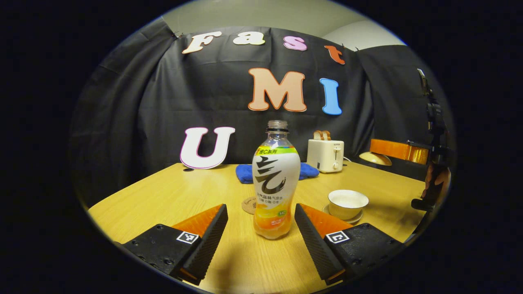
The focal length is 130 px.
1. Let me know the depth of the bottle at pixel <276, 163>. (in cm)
14.0 centimeters
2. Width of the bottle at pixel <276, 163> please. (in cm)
5.6 centimeters
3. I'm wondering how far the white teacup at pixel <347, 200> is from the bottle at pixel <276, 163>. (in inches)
8.2 inches
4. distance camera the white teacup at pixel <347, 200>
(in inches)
8.4 inches
